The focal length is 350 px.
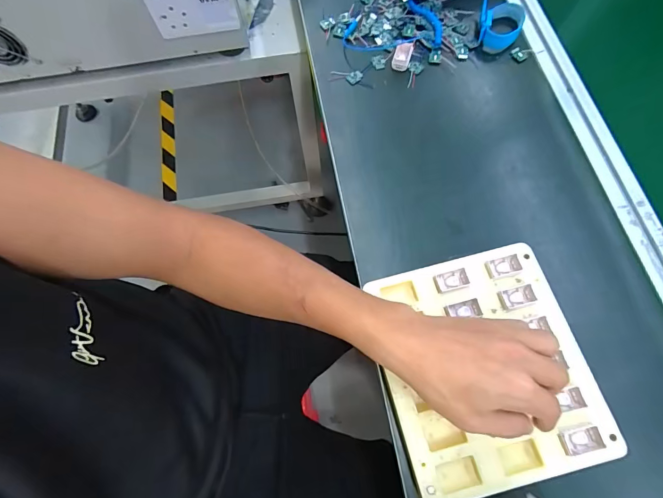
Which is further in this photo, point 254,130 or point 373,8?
point 254,130

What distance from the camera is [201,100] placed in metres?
1.377

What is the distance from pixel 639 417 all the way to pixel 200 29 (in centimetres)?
72.8

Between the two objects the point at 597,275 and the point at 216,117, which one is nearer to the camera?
the point at 597,275

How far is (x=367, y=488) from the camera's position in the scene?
1.486ft

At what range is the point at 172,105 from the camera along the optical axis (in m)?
1.392

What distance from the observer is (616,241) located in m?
0.392

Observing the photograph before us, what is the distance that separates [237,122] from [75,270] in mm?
1282

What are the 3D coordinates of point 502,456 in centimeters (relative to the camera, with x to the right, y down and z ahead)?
(14.6, 17.8, 30.1)

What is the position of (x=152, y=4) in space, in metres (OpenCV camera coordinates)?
(-0.252, -0.343, 0.489)

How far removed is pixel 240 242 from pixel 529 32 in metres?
0.488

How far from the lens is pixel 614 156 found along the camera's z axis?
425 millimetres

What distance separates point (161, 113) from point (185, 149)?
16.2cm

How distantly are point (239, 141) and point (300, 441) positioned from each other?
1221 millimetres

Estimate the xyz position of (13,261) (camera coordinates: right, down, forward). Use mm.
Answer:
(-183, 7, 200)

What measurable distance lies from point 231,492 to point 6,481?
0.317 metres

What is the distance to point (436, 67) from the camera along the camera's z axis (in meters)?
0.479

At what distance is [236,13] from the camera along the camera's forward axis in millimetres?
522

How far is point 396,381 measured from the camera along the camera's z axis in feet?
1.051

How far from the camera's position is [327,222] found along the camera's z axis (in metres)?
1.185

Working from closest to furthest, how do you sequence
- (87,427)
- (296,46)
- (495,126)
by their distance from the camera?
(87,427) < (495,126) < (296,46)

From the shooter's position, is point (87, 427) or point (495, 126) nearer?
point (87, 427)

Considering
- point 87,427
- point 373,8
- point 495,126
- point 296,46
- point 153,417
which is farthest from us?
point 296,46
